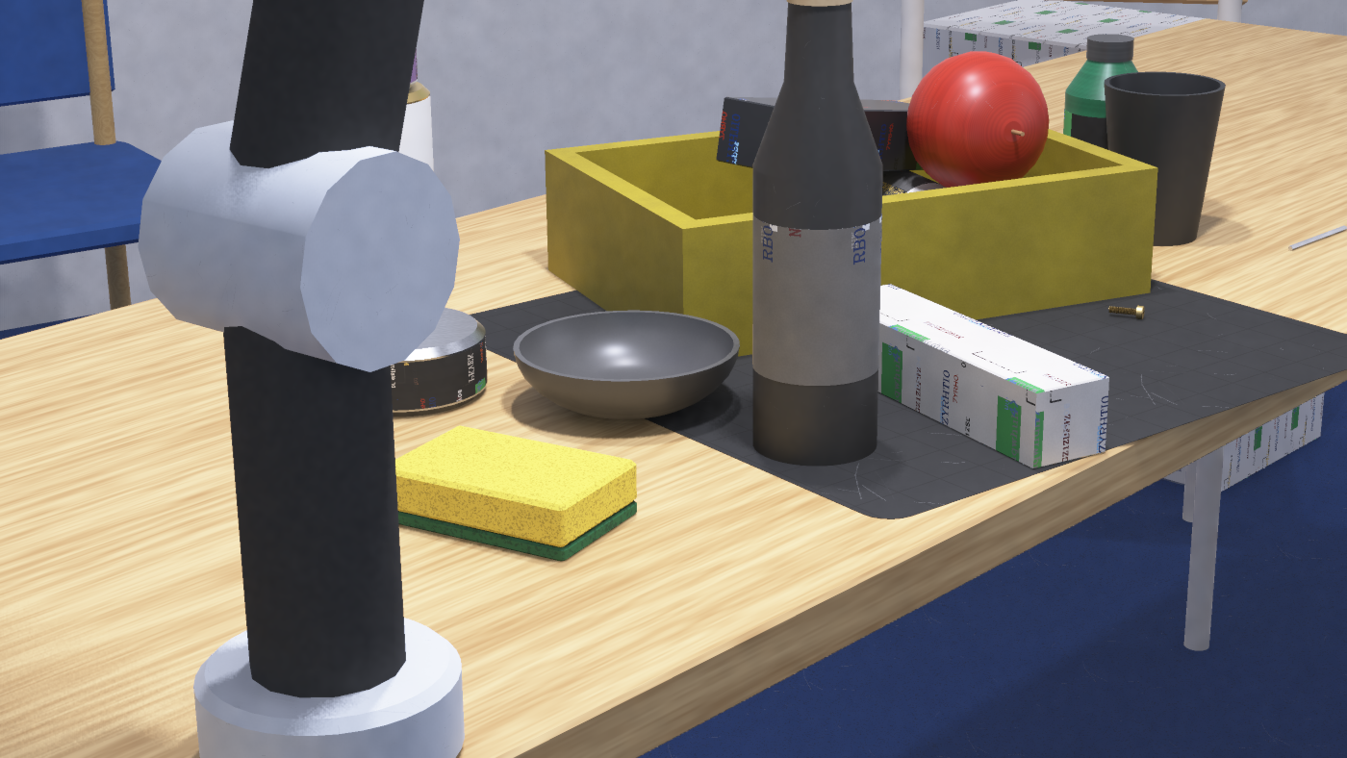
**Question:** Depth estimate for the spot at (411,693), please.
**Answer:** 76 centimeters.

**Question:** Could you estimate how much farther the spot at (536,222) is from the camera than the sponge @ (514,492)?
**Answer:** 52 centimeters.

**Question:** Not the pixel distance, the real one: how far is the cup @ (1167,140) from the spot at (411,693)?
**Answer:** 77 centimeters.

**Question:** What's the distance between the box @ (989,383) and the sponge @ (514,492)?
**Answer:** 25 centimeters.

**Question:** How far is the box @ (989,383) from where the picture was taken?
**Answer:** 106 centimeters.

